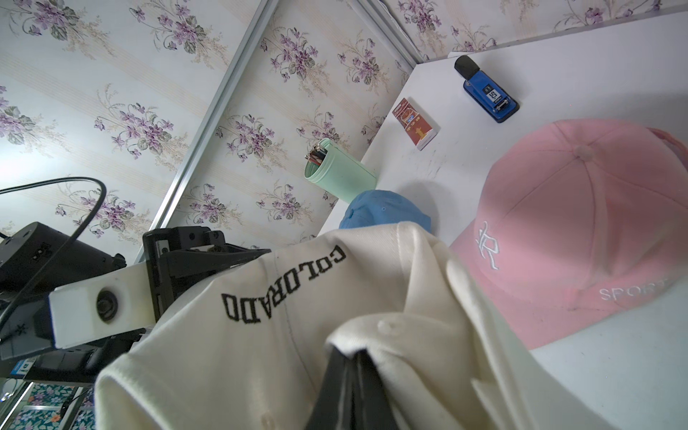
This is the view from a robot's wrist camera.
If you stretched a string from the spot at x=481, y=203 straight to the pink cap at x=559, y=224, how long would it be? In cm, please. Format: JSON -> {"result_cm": 8.0}
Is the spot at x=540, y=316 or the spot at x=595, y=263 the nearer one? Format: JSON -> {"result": "spot at x=595, y=263"}
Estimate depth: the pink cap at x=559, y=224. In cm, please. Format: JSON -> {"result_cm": 21.4}
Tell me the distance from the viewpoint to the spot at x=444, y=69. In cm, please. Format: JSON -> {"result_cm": 59.0}
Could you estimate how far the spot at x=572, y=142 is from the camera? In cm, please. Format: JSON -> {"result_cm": 22.1}
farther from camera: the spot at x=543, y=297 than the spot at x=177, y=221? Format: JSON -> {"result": false}
